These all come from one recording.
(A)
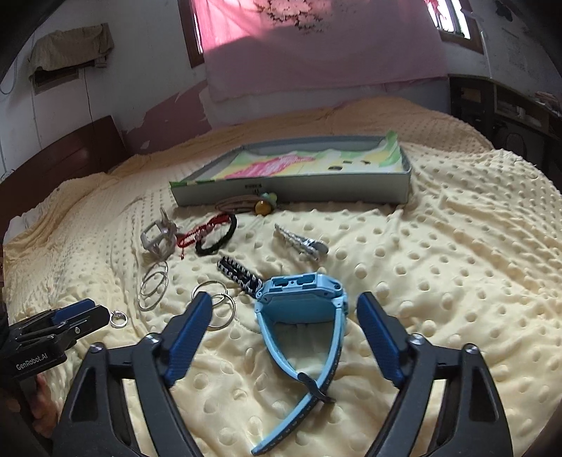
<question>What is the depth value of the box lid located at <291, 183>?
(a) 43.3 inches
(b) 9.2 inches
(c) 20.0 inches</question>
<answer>b</answer>
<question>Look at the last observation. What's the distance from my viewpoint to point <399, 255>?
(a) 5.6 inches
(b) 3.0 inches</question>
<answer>a</answer>
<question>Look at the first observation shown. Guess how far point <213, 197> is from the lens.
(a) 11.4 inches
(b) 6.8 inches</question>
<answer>a</answer>
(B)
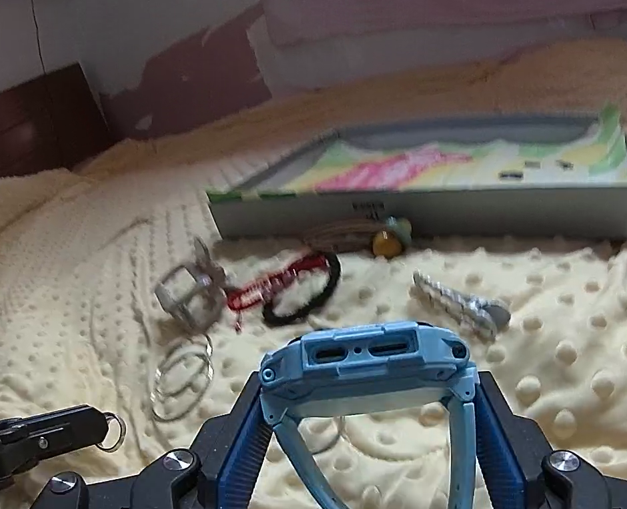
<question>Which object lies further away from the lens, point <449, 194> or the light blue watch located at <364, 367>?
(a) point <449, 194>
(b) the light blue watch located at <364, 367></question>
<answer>a</answer>
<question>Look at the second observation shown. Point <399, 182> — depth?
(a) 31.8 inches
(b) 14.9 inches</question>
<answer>b</answer>
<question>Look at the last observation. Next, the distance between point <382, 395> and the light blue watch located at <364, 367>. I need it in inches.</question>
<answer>0.3 inches.</answer>
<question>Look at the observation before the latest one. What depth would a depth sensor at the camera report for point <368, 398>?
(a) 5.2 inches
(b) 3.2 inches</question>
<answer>b</answer>
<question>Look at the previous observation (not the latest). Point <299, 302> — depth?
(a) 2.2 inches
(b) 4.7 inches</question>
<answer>b</answer>
